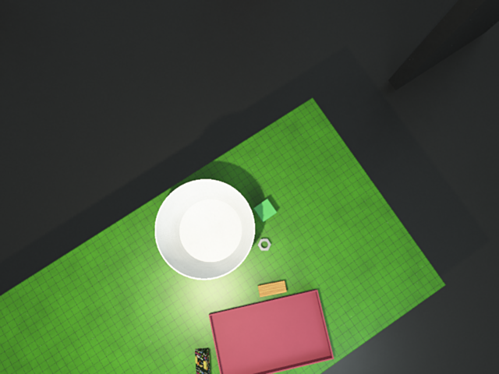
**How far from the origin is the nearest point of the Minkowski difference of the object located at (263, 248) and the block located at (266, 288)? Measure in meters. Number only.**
0.09

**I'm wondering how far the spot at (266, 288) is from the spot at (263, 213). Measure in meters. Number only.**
0.20

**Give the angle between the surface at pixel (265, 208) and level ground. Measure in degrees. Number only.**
0

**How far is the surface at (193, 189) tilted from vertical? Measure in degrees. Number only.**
12

